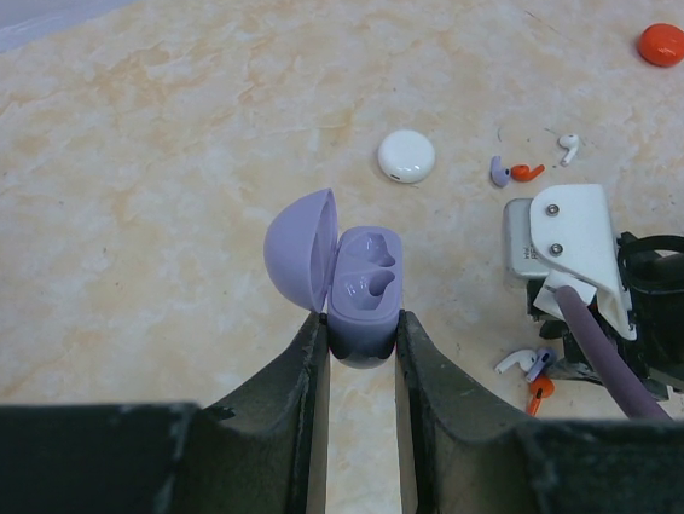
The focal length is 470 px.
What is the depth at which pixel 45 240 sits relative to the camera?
380mm

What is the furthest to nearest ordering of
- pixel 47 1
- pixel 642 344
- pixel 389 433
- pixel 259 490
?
pixel 47 1 → pixel 389 433 → pixel 642 344 → pixel 259 490

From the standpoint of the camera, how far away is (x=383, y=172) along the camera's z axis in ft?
1.354

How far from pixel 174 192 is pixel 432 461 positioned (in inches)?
14.70

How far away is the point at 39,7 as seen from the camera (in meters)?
0.470

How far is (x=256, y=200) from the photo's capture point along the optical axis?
399 mm

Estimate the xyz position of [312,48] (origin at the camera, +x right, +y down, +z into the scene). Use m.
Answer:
(-0.029, -0.207, 0.473)

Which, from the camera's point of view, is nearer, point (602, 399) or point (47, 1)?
point (602, 399)

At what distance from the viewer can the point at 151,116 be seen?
0.433m

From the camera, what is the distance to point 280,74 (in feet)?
1.503

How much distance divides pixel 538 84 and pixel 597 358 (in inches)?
14.88

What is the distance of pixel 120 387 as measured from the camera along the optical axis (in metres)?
0.333

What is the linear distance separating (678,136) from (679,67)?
96 mm

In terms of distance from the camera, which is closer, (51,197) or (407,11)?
(51,197)

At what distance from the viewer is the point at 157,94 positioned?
0.444 m

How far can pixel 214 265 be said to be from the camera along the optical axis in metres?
0.374

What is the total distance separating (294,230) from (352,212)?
10.67 inches

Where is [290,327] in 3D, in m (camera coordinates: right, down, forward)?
(-0.038, 0.052, 0.354)

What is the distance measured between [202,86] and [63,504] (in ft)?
1.535

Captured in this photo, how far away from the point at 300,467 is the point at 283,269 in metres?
0.053

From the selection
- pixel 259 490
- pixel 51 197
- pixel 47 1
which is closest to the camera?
pixel 259 490

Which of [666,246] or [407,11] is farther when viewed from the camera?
[407,11]

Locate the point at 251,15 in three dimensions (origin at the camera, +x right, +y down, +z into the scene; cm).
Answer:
(-9.3, -25.0, 49.2)
